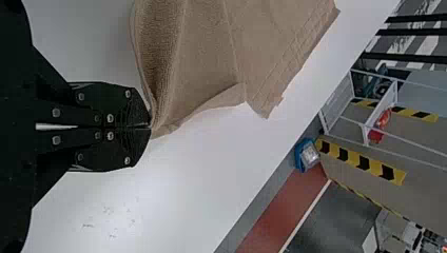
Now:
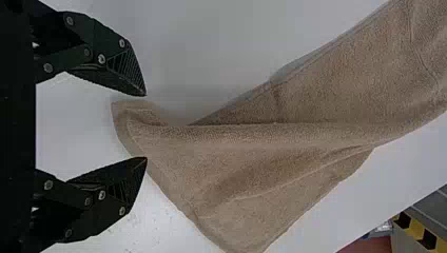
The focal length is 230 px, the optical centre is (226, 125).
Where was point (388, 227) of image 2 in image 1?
[316, 156]
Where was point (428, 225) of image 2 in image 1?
[341, 144]
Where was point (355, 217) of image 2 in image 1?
[271, 152]
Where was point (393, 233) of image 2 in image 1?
[321, 159]
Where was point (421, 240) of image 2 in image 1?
[339, 157]
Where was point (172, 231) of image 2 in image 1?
[142, 208]
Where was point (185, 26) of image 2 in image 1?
[100, 58]
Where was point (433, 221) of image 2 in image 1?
[343, 140]
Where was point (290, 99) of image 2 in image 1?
[194, 86]
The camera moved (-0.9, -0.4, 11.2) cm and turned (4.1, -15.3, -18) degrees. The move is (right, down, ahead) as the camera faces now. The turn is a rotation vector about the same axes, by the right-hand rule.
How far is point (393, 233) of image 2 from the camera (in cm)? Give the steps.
In image 1: (321, 159)
Lens distortion: small
Without the rotation = (321, 159) rotated by (-4.1, 15.3, 18) degrees = (384, 226)
Disparity in x = 384 - 393 = -9 px, too small to triangulate
Estimated depth ≈ 201.7 cm
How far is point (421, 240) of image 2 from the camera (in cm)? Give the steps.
In image 1: (339, 157)
Lens distortion: small
Without the rotation = (339, 157) rotated by (-4.1, 15.3, 18) degrees = (408, 233)
Disparity in x = 408 - 421 = -13 px
Pixels from centre = 408 - 226 = 182 px
Depth = (focal length * move right - pixels from centre * move ahead) / disparity = (230 * (-0.9) - 182 * 11.2) / (-13) = (-207 - 2038.4) / (-13) = -2245.4 / (-13) = 172.7 cm
